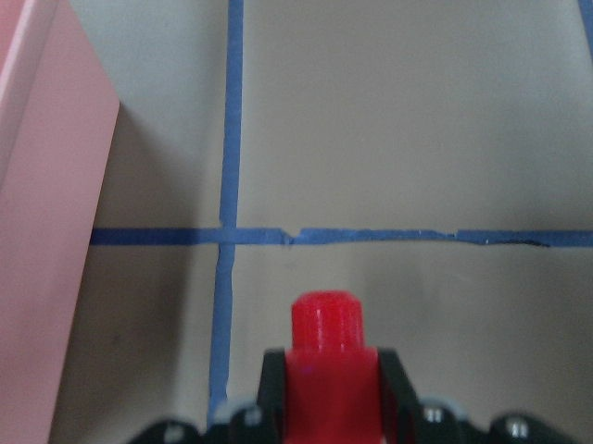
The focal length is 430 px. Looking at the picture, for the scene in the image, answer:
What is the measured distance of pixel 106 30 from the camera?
0.28 m

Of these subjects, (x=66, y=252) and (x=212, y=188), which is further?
(x=212, y=188)

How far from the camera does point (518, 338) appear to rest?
23.3cm

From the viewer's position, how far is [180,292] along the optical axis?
238 millimetres

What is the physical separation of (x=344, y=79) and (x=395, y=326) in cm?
15.6

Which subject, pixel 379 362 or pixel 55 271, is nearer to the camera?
pixel 379 362

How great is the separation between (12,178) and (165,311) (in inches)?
4.15

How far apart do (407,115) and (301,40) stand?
8.5cm

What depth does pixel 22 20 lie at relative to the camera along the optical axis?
0.521 feet

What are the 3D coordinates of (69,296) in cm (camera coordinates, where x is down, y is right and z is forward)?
(4.0, -11.9, 22.0)

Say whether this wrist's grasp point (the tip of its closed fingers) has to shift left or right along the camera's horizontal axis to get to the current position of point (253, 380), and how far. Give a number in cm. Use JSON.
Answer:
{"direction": "left", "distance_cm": 3.7}

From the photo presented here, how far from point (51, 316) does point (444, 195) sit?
21.8cm

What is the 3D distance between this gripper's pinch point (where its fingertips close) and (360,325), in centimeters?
2.3

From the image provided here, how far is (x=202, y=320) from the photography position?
235mm

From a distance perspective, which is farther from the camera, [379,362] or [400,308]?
[400,308]

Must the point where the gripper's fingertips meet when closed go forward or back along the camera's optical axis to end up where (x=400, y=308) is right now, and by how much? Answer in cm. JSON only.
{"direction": "forward", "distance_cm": 7.7}

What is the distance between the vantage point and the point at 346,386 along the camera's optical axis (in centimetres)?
13.9

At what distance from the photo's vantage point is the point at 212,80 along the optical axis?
0.27 m

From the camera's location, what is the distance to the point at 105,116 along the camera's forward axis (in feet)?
0.79

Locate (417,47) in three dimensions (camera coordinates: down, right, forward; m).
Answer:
(-0.112, 0.075, 0.280)

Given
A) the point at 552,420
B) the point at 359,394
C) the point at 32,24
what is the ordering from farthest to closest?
1. the point at 552,420
2. the point at 32,24
3. the point at 359,394

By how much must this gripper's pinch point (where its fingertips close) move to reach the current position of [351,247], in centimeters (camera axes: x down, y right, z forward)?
(-4.4, 1.8, 8.6)

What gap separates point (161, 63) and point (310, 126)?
0.11 metres

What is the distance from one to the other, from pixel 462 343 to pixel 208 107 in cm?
20.3

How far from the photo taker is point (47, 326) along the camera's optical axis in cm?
20.0

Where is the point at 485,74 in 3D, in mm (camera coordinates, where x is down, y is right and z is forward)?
(-93, 118, 275)

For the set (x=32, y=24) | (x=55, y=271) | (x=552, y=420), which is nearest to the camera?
(x=32, y=24)
